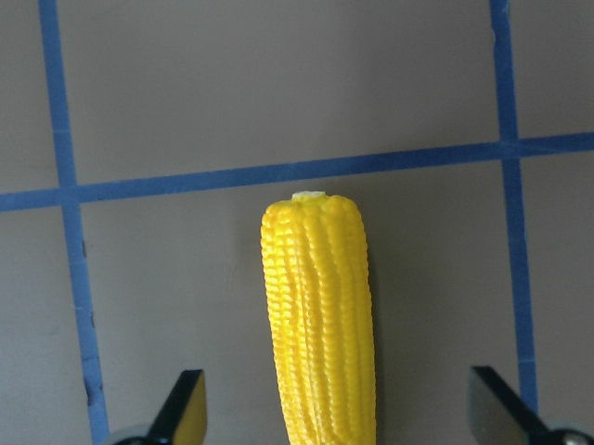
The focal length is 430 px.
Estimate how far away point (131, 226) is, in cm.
23.2
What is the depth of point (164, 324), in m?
0.24
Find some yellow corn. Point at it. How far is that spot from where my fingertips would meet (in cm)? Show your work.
Where the fingertips would meet: at (332, 378), depth: about 16.0 cm
Yellow corn: at (314, 243), depth: about 19.5 cm
Ahead = object depth - fingertip depth = 19.5 - 16.0 = 3.5 cm
Right of the fingertips: about -0.6 cm
Down from the fingertips: about -4.9 cm
Straight-line distance = sqrt(ahead^2 + right^2 + down^2) = sqrt(3.5^2 + (-0.6)^2 + (-4.9)^2) = 6.1 cm
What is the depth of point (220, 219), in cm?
23.1
